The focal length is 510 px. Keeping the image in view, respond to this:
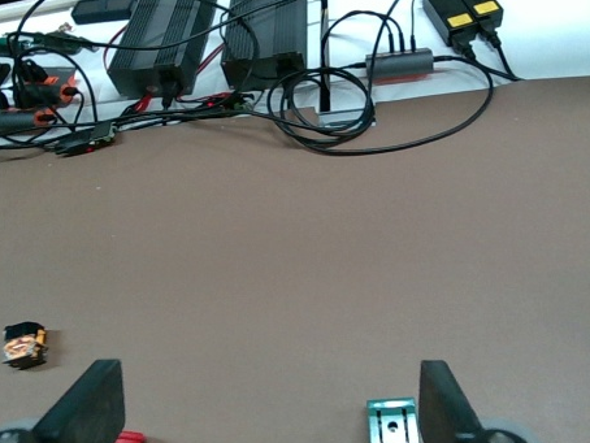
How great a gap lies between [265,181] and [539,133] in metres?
0.348

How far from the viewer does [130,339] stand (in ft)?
1.853

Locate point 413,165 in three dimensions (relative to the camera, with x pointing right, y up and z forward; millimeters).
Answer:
(147, 69, 617)

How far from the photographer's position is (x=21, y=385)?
22.05 inches

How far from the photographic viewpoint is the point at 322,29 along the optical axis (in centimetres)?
80.4

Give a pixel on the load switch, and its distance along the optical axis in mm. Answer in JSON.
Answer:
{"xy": [394, 435], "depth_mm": 416}

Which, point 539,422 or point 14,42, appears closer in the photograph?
point 539,422

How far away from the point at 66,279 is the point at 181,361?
0.196 meters

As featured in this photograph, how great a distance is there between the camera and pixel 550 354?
1.540 ft

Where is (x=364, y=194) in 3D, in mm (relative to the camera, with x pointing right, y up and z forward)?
(85, 33, 608)

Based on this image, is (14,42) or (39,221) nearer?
(39,221)

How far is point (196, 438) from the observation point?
493 mm

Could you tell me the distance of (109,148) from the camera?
0.737m

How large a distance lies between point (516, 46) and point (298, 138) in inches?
13.78

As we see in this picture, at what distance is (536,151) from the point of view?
594 millimetres

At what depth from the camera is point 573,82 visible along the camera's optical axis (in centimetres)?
64.0

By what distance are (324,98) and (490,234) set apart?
0.303 m

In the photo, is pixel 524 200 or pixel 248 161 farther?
pixel 248 161
